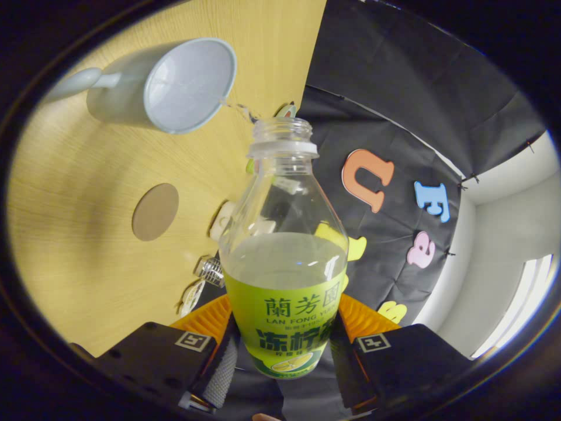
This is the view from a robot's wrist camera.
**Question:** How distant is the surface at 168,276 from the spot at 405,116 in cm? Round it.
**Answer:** around 142 cm

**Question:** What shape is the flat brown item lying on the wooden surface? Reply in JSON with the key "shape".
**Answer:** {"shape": "round"}

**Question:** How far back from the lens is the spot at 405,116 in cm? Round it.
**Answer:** around 78 cm

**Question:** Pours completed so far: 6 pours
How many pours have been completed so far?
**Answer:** 6 pours

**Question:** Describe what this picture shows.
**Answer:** A wrist-camera view of a gripper with a clear, green-labelled bottle between its fingers, near a pale cup-like container on a wooden surface, with colourful letters on a black backdrop.

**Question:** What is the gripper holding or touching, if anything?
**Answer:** A clear plastic bottle with a green label

